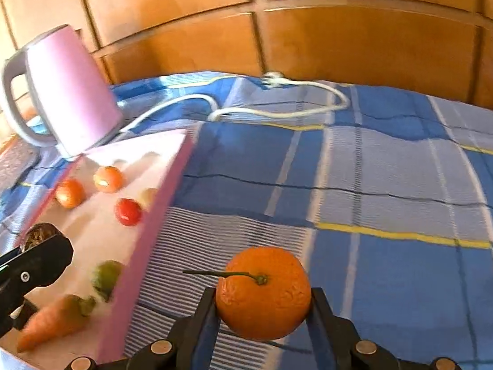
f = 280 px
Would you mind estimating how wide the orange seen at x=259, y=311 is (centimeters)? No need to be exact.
I'd put it at 4 centimeters.
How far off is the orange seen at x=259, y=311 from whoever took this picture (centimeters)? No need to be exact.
About 10 centimeters from the camera.
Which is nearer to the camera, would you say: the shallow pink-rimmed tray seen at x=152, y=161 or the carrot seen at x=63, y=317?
The carrot, it seems.
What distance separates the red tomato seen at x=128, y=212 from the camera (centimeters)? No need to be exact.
The depth is 24 centimeters.
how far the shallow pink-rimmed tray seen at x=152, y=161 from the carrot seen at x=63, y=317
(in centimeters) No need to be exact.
Just about 23 centimeters.
